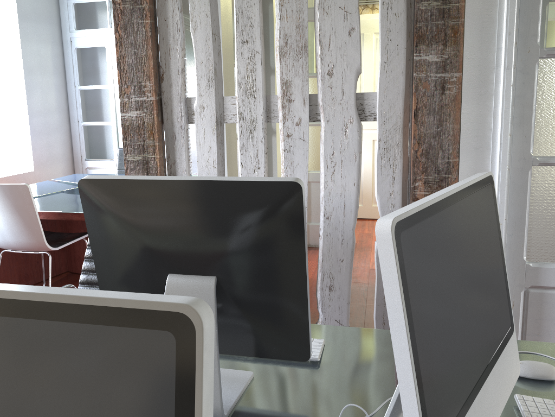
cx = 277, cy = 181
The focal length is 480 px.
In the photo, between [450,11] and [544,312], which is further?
[544,312]

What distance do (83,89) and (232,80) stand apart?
3935 millimetres

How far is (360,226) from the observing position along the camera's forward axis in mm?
5270

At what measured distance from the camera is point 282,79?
6.68ft

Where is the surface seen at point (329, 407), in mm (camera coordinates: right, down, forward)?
(108, 470, 1001)

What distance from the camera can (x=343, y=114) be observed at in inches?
78.9

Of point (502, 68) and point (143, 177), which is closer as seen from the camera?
point (143, 177)

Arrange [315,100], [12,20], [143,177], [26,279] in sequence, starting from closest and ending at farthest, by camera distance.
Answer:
1. [143,177]
2. [315,100]
3. [26,279]
4. [12,20]

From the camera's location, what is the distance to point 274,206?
3.04ft

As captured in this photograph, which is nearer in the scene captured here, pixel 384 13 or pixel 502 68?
pixel 502 68

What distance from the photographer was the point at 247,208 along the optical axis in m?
0.94

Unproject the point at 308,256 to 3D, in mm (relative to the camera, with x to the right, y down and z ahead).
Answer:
(279, 669, 4294)

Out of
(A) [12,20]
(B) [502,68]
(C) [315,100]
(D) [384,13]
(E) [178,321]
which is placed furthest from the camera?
(A) [12,20]

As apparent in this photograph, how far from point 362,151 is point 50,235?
337 centimetres

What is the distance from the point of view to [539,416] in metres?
0.93

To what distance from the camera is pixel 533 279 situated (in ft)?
6.40

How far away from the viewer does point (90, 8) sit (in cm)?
595

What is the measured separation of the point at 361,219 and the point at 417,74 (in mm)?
3851

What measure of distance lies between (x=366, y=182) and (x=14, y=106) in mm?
3975

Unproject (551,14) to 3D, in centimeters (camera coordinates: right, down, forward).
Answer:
(102, -62, 179)

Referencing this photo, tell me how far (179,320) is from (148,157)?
75.3 inches

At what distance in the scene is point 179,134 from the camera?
2.18 m

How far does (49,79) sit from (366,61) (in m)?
3.61
